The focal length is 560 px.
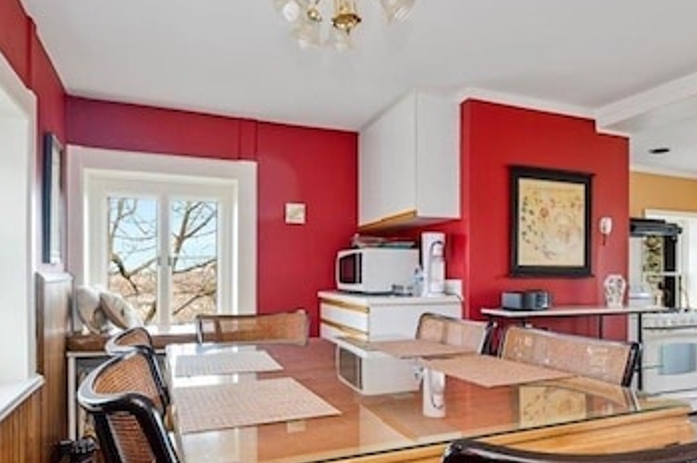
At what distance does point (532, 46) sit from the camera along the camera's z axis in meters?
2.99

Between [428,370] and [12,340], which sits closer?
[428,370]

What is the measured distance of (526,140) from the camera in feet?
12.7

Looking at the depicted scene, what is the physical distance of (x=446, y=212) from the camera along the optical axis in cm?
375

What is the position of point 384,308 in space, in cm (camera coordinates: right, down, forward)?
(24, 50, 355)

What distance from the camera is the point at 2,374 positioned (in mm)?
2418

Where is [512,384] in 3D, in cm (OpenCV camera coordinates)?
(47, 44, 153)

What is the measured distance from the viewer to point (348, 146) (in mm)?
4706

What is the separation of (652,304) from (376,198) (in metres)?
2.53

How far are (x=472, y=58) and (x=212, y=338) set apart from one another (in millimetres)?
2060

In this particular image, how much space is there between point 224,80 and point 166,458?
2967 millimetres

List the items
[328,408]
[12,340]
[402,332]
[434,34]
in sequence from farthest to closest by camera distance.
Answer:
1. [402,332]
2. [434,34]
3. [12,340]
4. [328,408]

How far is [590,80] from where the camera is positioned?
11.4 ft

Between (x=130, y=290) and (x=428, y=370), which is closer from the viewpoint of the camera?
(x=428, y=370)

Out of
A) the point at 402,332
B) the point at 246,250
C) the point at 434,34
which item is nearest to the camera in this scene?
the point at 434,34

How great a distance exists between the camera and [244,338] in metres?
2.82

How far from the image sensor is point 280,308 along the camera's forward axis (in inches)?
175

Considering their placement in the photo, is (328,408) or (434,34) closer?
(328,408)

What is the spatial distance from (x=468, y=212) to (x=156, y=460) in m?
3.00

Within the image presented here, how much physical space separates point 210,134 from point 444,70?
1858 mm

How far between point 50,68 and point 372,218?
2.26 metres

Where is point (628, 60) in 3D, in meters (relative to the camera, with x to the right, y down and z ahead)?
(1.60, -0.96, 3.13)

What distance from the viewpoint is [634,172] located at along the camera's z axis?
566 cm
